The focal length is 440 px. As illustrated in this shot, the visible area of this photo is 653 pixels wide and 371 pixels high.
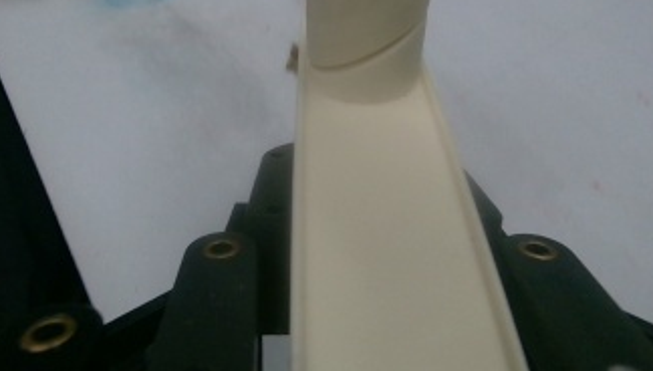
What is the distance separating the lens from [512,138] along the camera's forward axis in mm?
245

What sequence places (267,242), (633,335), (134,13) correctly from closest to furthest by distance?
1. (633,335)
2. (267,242)
3. (134,13)

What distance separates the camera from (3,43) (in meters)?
0.280

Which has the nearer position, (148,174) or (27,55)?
(148,174)

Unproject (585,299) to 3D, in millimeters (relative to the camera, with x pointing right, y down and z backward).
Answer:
(37, 16, -63)

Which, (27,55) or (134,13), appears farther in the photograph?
(134,13)

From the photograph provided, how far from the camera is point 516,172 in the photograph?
0.233 meters

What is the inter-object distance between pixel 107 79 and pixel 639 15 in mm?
365

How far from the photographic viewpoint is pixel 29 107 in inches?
9.83

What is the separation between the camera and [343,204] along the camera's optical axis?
0.269 feet

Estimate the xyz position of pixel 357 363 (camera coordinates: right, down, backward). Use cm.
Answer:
(0.4, 2.6, -6.4)

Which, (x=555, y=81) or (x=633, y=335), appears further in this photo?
(x=555, y=81)

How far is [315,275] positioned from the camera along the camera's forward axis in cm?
7.3

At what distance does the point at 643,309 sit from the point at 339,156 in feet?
0.601

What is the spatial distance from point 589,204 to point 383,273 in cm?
19.5

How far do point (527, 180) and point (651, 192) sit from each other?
6.4 centimetres

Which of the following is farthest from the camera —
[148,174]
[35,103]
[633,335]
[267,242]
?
[35,103]

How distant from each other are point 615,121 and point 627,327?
0.240m

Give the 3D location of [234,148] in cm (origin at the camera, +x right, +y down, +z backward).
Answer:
(-5.0, -2.0, -23.7)

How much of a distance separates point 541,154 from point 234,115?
0.563 ft

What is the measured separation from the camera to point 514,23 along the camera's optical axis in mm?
301

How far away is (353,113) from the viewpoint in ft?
0.318

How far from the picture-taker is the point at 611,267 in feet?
0.674
